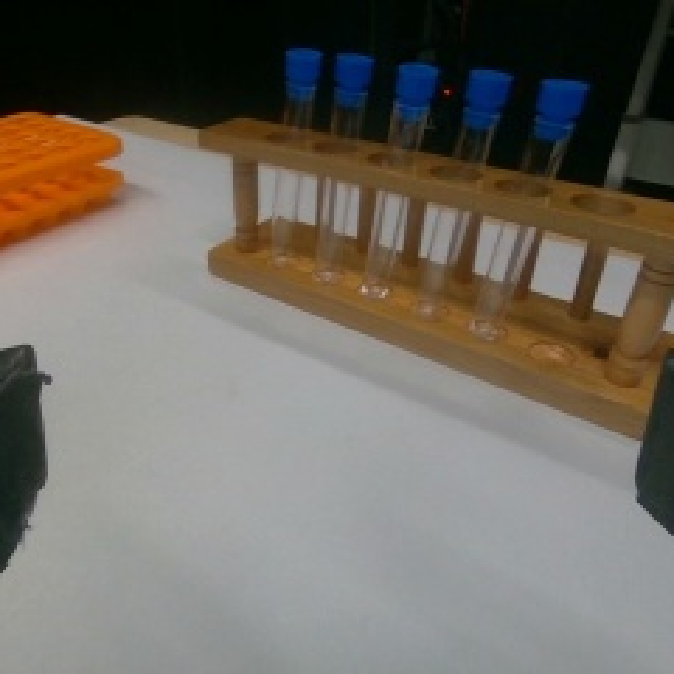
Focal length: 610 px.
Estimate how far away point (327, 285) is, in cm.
32.5
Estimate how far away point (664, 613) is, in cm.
18.4
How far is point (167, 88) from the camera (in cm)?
160.2
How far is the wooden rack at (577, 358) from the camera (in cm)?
27.2
